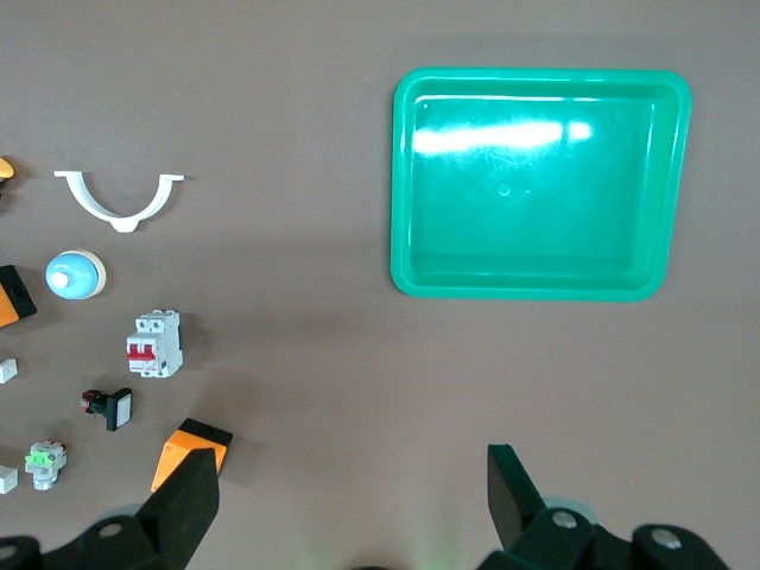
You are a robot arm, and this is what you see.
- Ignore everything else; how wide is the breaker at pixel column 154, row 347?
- roughly 6.3cm
